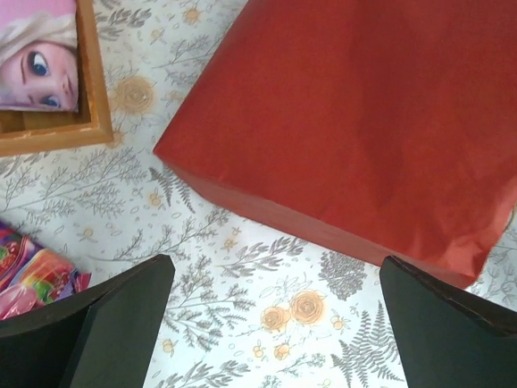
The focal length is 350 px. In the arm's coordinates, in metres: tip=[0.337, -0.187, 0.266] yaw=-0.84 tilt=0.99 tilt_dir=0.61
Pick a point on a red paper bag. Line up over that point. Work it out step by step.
Red paper bag: at (372, 129)
Going straight down, the gripper lands at: (240, 257)
Error right in the picture: about 0.079 m
Error up in the picture: about 0.091 m
Picture right, in the arm's axes = (cos(yaw), sin(yaw)) = (cos(-0.84), sin(-0.84)) = (0.667, -0.745)
Picture up, in the arm's axes = (-sin(yaw), cos(yaw)) = (0.745, 0.667)
Move = error right * picture right + error up * picture up = 0.079 * (0.667, -0.745) + 0.091 * (0.745, 0.667) = (0.120, 0.002) m
Target = tip + move = (0.337, -0.187) + (0.120, 0.002) = (0.457, -0.185) m
Distance to move = sqrt(0.120^2 + 0.002^2) = 0.120 m
Lined up already (within 0.02 m)? 0.120 >= 0.02, so no
